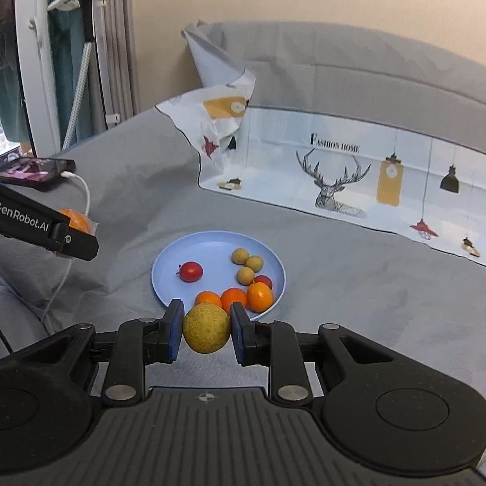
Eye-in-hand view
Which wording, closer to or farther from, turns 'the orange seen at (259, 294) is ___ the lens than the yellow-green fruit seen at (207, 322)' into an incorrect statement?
closer to
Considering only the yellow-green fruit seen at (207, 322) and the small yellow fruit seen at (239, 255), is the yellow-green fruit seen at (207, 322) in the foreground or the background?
the foreground
